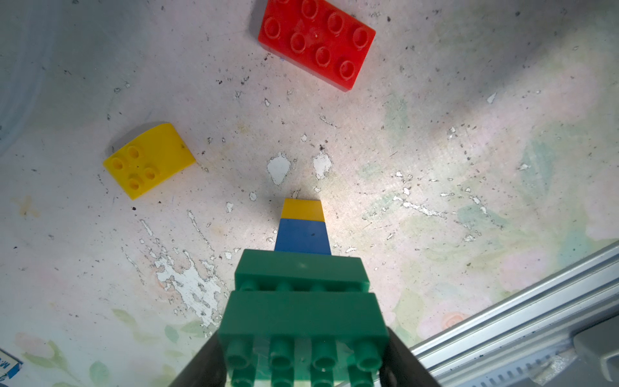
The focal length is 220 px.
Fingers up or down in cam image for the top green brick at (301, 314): Up
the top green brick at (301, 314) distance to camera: 7.1 cm
